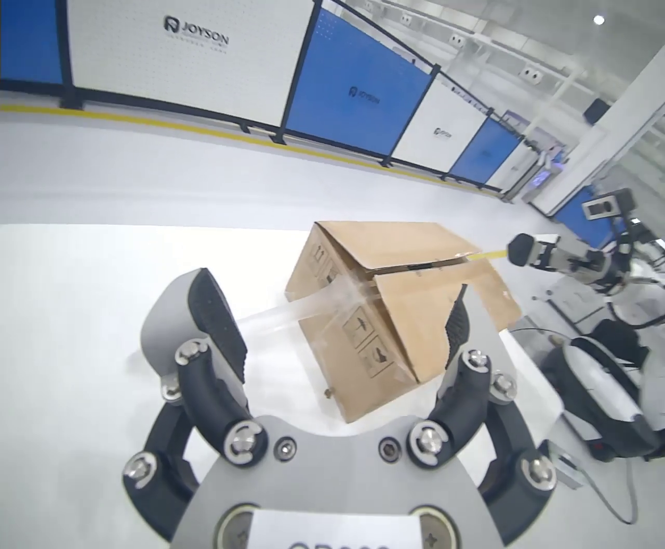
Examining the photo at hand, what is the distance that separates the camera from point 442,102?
2.79 meters

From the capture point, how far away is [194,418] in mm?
66

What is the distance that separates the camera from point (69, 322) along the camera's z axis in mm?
285

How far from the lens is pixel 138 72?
1553 millimetres

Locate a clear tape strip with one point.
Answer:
(290, 314)

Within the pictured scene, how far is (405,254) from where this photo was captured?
0.36 metres

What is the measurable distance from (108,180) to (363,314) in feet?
5.45

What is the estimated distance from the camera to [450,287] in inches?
14.12

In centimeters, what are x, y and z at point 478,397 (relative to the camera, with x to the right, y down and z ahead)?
(4.1, 3.6, 7.2)

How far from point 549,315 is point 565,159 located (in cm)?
413.8

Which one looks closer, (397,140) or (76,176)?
(76,176)

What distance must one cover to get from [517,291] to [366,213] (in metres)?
1.64

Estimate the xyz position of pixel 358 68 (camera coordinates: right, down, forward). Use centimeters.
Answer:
(17.9, -185.5, 215.8)

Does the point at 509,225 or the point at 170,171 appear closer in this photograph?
the point at 170,171

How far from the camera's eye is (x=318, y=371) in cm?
37.6

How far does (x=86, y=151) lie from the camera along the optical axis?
1.31 meters

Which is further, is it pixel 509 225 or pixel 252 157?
pixel 509 225

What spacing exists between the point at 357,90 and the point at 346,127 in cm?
34.6
